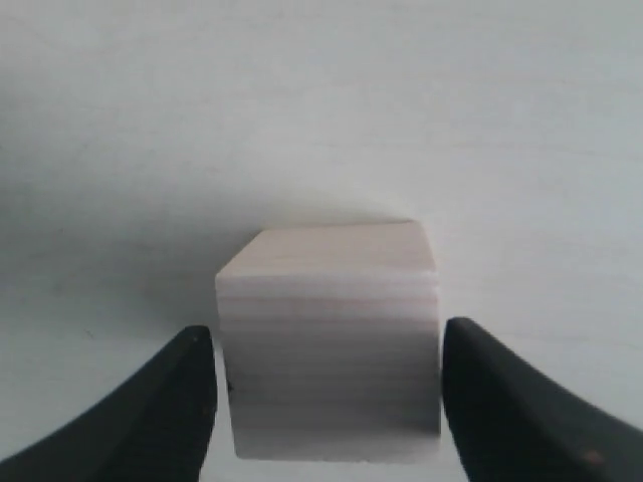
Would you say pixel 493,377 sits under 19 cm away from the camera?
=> yes
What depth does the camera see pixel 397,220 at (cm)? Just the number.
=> 15.3
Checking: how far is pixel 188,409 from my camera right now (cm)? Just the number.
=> 9.9
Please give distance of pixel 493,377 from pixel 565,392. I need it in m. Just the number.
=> 0.011
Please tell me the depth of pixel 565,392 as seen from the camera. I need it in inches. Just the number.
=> 3.3
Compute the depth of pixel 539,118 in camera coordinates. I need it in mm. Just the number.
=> 142
